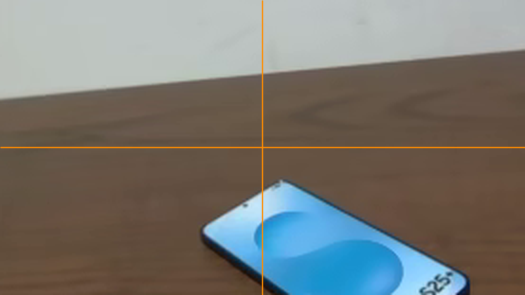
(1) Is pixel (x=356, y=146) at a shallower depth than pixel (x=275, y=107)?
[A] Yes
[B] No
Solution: [A]
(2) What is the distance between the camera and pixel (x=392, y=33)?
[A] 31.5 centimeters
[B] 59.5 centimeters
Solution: [B]
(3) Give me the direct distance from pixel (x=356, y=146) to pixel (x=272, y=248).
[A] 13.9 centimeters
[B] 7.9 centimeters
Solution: [A]
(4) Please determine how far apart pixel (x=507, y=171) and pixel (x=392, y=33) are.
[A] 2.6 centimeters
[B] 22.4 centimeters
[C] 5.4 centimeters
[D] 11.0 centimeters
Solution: [B]
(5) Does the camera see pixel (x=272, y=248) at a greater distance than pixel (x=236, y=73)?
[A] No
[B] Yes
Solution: [A]
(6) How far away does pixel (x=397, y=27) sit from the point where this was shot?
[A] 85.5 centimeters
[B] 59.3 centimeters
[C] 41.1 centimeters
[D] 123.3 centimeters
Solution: [B]
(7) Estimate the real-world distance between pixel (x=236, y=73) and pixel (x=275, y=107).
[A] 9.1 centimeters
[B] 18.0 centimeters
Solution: [A]
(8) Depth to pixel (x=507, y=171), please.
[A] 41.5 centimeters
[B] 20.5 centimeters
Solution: [A]
